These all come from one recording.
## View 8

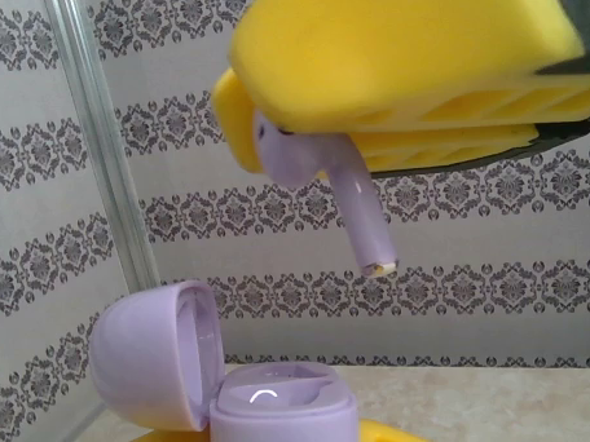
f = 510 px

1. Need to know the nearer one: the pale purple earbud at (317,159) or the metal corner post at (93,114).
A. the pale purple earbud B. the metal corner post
A
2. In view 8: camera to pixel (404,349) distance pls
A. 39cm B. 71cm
B
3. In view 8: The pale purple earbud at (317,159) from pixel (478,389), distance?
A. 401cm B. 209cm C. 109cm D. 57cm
D
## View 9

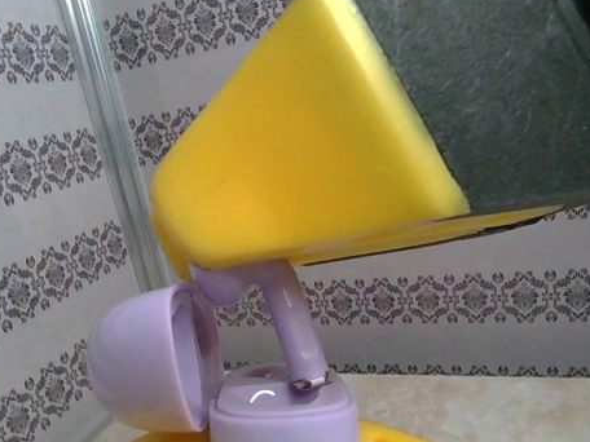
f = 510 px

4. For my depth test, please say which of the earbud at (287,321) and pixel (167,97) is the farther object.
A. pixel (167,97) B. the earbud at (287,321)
A
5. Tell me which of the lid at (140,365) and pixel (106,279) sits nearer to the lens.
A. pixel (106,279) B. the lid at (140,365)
B
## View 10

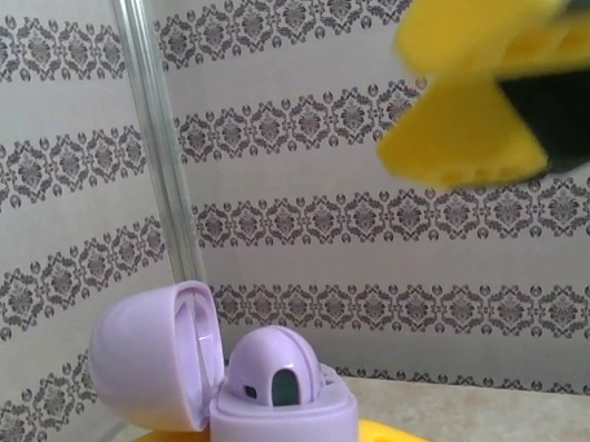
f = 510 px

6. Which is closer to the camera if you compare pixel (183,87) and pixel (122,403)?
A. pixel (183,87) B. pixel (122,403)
B
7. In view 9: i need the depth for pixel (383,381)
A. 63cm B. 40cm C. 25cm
A
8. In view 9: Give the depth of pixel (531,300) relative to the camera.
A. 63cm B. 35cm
A
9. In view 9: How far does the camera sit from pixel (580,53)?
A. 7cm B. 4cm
A
